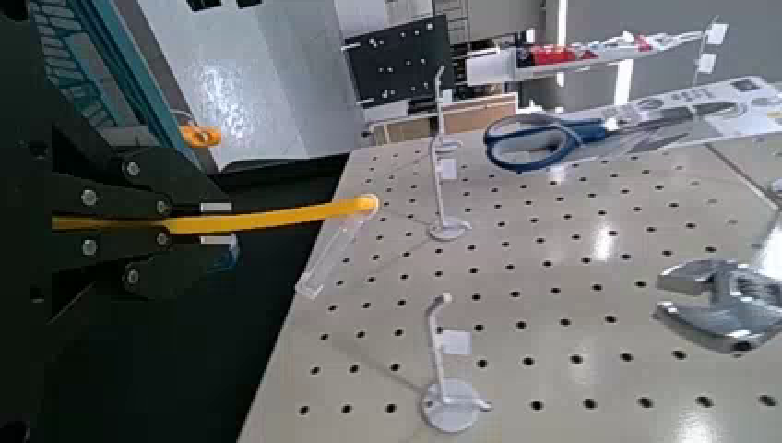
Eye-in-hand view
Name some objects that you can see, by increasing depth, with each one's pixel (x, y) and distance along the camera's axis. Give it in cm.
1. silver adjustable wrench: [742, 312], 15.5 cm
2. white printed paper: [450, 342], 20.0 cm
3. white hook stand: [449, 405], 23.6 cm
4. blue scissors: [519, 131], 30.7 cm
5. white printed paper: [447, 167], 33.4 cm
6. white hook stand: [445, 227], 37.5 cm
7. black perforated panel: [397, 63], 446.8 cm

